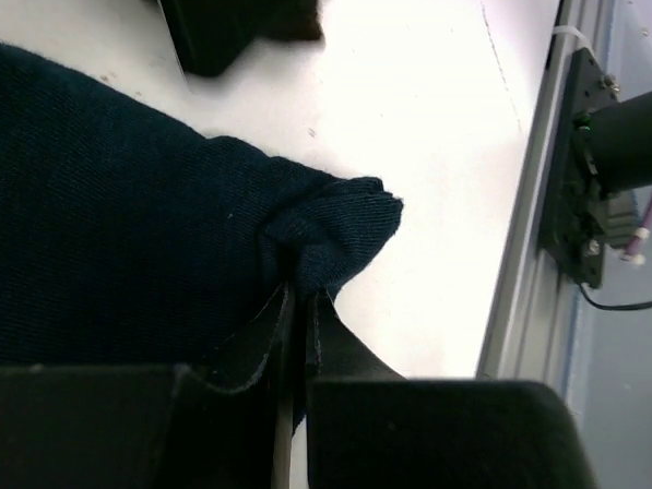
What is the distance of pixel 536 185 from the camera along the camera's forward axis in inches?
11.17

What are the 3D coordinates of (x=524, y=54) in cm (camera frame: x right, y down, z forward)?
(14.5, -13.9, 30.9)

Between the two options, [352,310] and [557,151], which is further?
[557,151]

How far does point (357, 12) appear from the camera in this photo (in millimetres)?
206

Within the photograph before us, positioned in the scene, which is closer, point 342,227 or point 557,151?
point 342,227

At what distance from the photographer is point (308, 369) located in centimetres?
7.9

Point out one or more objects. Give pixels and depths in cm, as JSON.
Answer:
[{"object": "navy sock", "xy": [137, 198], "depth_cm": 12.5}]

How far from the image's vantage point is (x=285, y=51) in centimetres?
17.5

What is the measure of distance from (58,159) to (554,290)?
27.8 cm

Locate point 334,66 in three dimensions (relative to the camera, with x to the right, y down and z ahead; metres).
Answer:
(0.004, -0.080, 0.191)

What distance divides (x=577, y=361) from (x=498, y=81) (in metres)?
0.188

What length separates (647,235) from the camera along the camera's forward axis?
36.9 cm

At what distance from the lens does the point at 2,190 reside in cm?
10.4

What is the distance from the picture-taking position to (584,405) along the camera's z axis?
0.269m

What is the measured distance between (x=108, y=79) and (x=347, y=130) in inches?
3.82

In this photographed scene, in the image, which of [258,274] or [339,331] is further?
[258,274]

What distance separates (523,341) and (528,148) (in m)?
0.130

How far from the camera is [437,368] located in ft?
0.659
